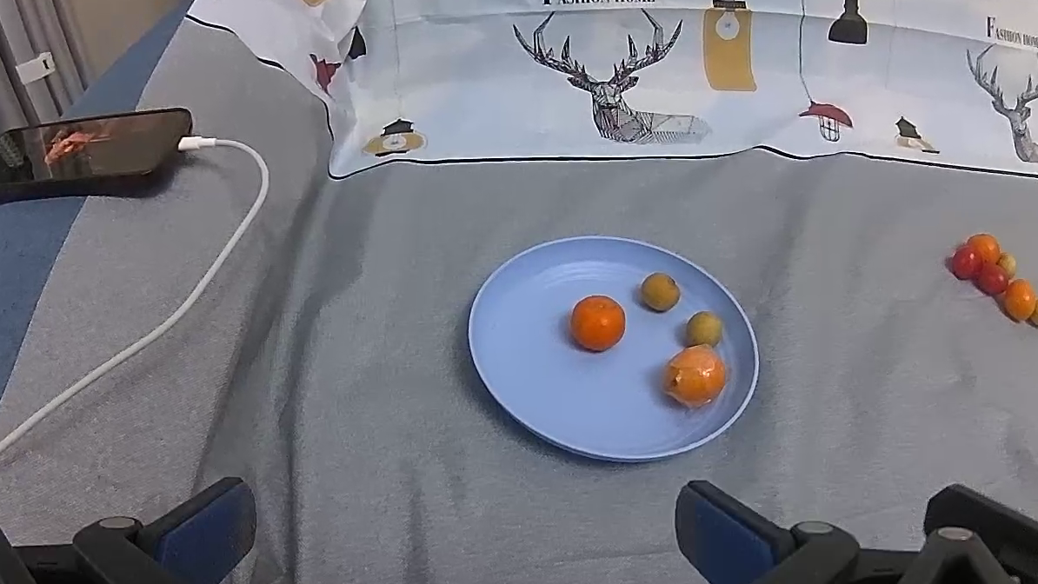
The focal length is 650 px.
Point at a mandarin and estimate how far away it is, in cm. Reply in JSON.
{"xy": [598, 321], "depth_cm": 42.9}
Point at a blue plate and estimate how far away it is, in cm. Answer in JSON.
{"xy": [531, 394], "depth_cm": 41.9}
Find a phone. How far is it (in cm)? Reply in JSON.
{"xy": [75, 156], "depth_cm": 33.5}
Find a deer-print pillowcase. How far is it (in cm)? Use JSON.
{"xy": [662, 72], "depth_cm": 68.1}
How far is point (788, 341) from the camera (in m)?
0.433
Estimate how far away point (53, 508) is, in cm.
20.8
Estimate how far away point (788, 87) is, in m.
0.667
